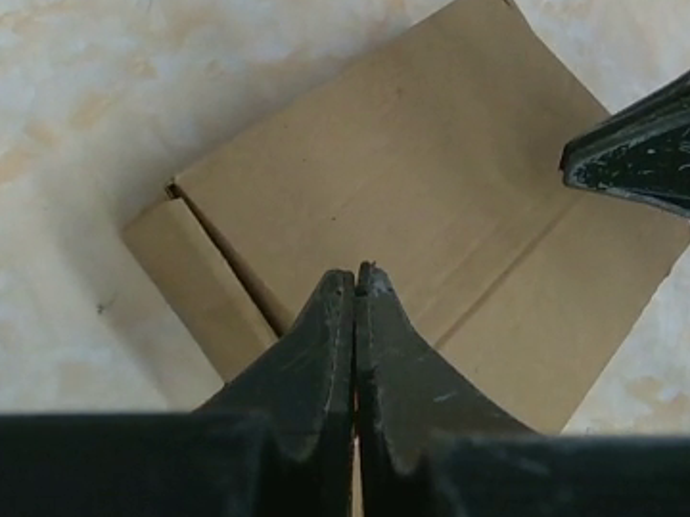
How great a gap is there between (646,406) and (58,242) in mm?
298

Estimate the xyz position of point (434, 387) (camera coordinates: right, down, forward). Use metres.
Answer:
(0.010, 0.015, 0.088)

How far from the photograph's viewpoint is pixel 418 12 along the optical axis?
35.6 cm

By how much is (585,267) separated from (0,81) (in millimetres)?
217

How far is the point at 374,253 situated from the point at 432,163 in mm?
44

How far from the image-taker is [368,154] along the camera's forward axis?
0.842ft

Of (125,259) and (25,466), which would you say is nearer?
(25,466)

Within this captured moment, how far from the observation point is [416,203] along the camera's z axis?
26.3 centimetres

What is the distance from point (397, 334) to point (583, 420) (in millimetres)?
284

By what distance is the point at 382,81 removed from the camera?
0.27 m

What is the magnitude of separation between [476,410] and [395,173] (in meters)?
0.18

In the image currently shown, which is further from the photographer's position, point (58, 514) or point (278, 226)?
point (278, 226)

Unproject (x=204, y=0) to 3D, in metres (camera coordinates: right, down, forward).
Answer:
(-0.057, -0.103, 0.293)

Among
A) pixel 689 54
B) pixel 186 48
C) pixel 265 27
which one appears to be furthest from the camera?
pixel 689 54

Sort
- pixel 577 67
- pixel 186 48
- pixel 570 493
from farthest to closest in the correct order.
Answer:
pixel 577 67
pixel 186 48
pixel 570 493

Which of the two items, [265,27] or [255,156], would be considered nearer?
[255,156]

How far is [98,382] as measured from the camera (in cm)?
24.7

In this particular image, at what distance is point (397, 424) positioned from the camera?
0.08 metres

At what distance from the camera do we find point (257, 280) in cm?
22.6

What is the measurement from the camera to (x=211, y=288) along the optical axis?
9.00 inches

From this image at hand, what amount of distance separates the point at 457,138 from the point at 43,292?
0.507 feet

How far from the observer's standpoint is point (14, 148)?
245mm

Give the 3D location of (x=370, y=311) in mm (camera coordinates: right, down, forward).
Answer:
(4, 8, 118)
